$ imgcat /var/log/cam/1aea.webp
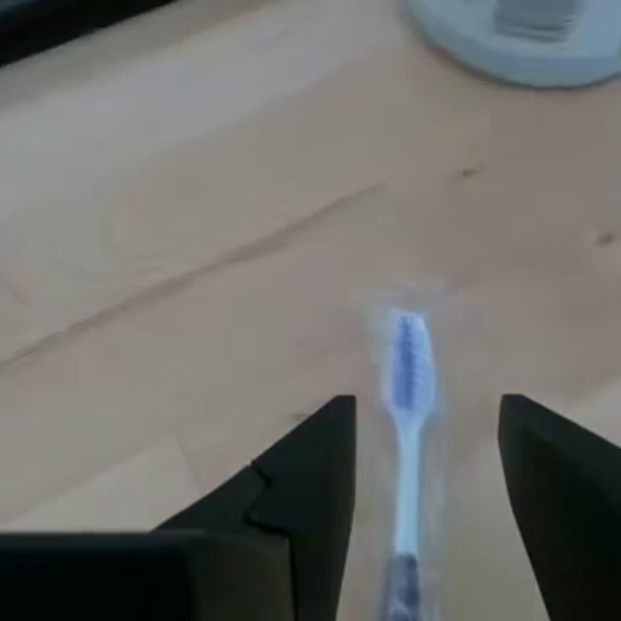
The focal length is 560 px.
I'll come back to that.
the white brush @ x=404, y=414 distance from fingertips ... 50 millimetres.
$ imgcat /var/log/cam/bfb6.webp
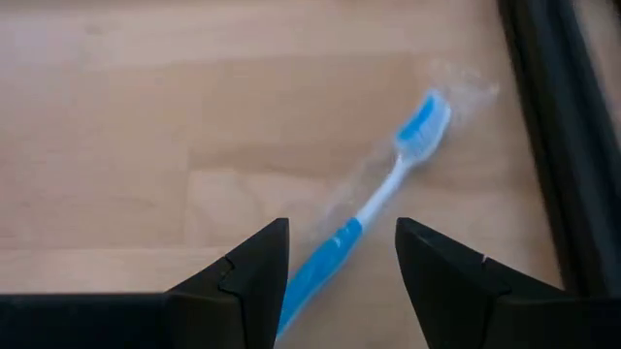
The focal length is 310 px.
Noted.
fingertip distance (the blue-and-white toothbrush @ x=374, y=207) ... 28 millimetres.
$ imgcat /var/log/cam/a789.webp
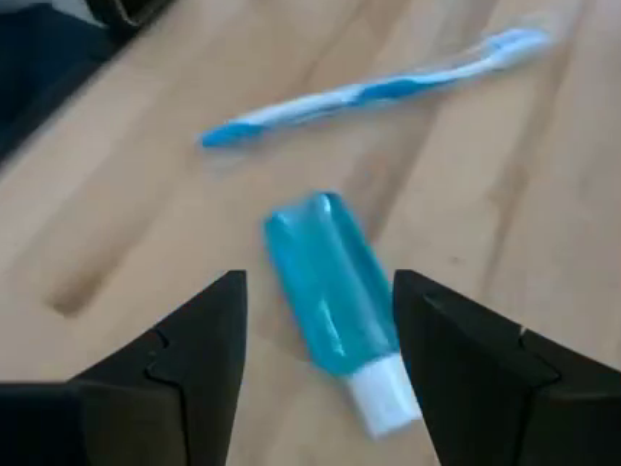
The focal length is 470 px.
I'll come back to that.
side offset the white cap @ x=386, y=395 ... Right: 27 millimetres.
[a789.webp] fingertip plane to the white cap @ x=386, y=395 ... 28 millimetres.
